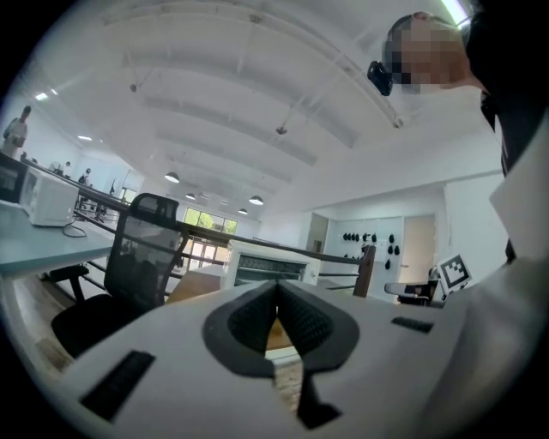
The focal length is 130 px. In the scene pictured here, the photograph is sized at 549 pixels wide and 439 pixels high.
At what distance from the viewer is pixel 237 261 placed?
444 mm

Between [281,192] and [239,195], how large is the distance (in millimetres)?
2259

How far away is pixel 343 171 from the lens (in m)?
2.675

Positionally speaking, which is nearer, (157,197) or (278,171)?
(157,197)

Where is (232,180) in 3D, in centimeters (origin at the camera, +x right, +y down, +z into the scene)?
(-174.2, -155.8, 509.3)

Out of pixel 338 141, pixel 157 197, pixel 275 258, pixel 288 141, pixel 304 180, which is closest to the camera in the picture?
pixel 275 258

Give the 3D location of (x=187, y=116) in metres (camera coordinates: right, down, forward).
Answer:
(-2.353, -2.745, 2.538)

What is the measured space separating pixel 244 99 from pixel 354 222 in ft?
15.575

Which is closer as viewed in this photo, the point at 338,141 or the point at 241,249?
the point at 241,249

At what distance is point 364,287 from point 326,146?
10.737 ft

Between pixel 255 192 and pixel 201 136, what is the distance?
10.953ft

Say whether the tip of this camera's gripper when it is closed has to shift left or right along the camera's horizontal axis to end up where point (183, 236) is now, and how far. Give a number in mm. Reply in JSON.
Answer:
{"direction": "left", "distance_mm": 565}

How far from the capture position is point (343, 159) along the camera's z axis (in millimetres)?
2737

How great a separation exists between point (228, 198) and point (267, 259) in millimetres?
6272

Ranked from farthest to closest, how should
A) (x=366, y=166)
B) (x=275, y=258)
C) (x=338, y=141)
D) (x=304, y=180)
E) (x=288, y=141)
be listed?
(x=304, y=180), (x=288, y=141), (x=338, y=141), (x=366, y=166), (x=275, y=258)

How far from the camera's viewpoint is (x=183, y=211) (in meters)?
5.696

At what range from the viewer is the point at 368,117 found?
1.796m

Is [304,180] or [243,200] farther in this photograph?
[243,200]

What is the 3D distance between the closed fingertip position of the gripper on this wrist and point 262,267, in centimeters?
44.2

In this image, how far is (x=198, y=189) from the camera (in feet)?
18.901

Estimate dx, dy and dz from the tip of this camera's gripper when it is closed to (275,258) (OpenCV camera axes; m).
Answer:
(-0.005, 0.108, 0.393)

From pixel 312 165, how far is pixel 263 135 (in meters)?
1.701

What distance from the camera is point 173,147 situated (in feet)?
11.526

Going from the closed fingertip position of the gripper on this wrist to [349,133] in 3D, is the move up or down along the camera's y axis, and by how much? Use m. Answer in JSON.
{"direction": "up", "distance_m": 1.960}

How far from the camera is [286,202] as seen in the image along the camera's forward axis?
4830 mm

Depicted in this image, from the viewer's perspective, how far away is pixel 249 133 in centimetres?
303.5

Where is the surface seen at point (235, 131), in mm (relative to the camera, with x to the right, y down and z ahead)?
(-1086, -2376, 3084)
